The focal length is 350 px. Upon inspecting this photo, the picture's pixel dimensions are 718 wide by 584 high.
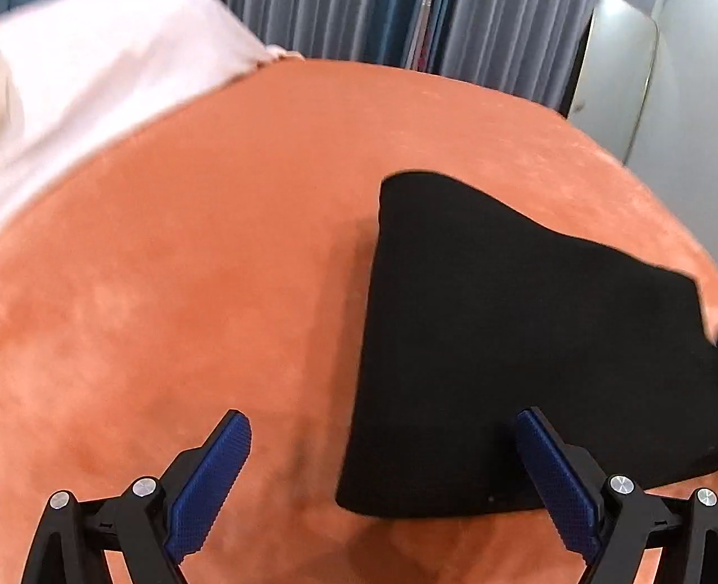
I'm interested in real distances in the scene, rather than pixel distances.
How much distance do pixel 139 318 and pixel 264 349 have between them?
9.3cm

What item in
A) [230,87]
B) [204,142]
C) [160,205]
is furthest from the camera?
[230,87]

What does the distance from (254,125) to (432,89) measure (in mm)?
673

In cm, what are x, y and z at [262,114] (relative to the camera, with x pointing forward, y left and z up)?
(54.3, 17.4, 31.5)

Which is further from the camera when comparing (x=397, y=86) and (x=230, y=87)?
(x=397, y=86)

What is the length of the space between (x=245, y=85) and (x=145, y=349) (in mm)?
820

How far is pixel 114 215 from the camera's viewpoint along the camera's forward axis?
284 mm

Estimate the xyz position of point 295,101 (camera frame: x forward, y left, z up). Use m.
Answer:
(0.625, 0.135, 0.388)

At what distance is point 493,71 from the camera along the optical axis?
153.3 cm

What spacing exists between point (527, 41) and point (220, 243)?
2.009m

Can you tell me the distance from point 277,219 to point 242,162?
14.5cm

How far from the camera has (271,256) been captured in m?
0.255

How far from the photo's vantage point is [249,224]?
284 mm

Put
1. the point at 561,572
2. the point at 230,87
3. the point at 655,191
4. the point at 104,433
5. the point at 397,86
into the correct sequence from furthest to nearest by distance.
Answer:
the point at 655,191
the point at 397,86
the point at 230,87
the point at 104,433
the point at 561,572

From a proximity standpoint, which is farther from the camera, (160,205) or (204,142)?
(204,142)

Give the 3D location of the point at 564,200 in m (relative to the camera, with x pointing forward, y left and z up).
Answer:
(0.429, -0.295, 0.140)

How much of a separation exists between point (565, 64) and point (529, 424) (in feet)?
7.114

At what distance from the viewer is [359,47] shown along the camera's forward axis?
1.565 metres

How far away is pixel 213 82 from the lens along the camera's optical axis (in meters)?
0.685

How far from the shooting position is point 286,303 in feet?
0.730

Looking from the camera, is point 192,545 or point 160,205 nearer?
point 192,545

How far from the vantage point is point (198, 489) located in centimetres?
7.5

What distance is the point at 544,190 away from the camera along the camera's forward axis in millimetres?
436
